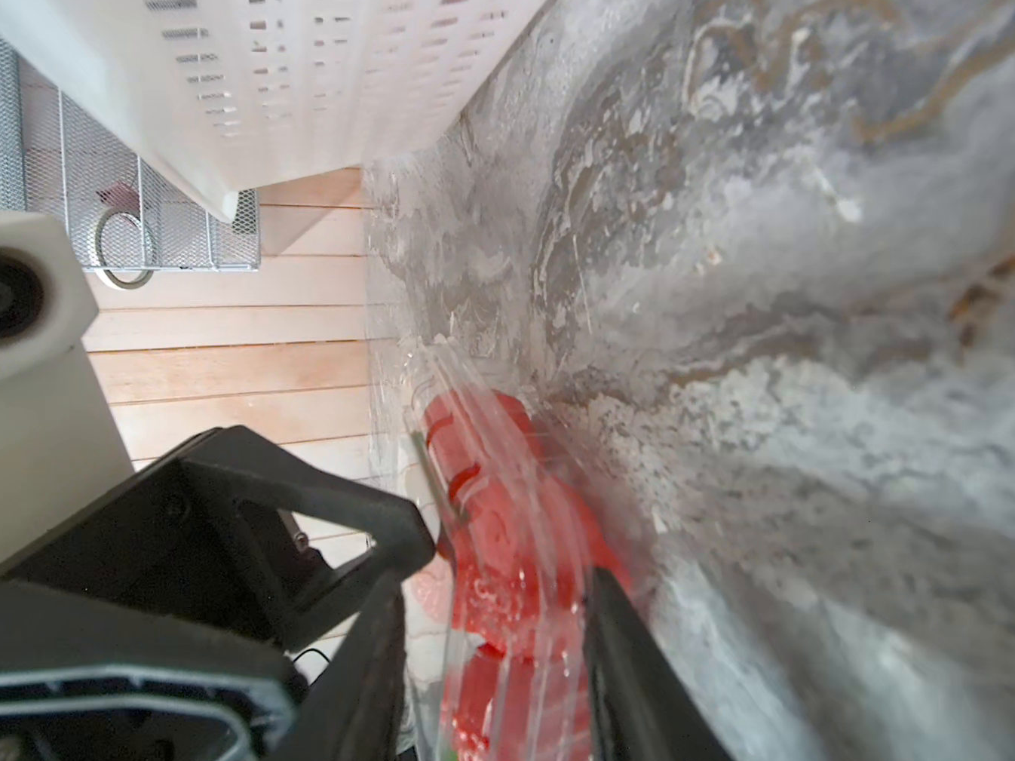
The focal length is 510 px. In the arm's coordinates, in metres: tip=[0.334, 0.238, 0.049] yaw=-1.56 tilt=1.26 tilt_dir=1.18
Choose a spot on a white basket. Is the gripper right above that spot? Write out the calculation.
White basket: at (279, 17)
Where the gripper would land: (501, 599)
Error right in the picture ≈ -0.037 m
Error up in the picture ≈ 0.107 m
Picture right, in the arm's axes = (cos(yaw), sin(yaw)) = (cos(-1.56), sin(-1.56)) = (0.011, -1.000)
Picture up, in the arm's axes = (-sin(yaw), cos(yaw)) = (1.000, 0.011)
Move = error right × picture right + error up × picture up = -0.037 × (0.011, -1.000) + 0.107 × (1.000, 0.011) = (0.107, 0.038) m
New position = tip + move = (0.334, 0.238) + (0.107, 0.038) = (0.441, 0.276) m
Length of the move = √(0.107² + 0.038²) = 0.114 m
Lined up (within 0.02 m)? 0.114 ≥ 0.02, so no
